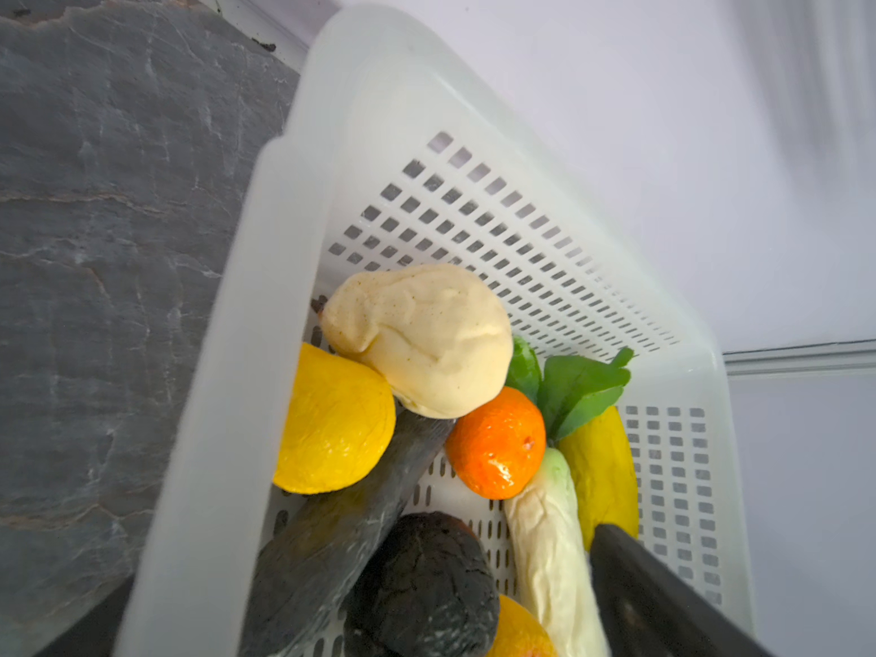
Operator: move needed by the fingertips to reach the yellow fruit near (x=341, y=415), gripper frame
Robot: left 0.018 m, then up 0.003 m, then forward 0.047 m
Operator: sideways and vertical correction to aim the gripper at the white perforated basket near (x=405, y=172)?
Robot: right 0.006 m, then up 0.074 m
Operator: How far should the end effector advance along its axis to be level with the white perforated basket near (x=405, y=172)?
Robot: 0.087 m
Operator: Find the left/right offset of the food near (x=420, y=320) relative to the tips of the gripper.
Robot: right 0.011 m
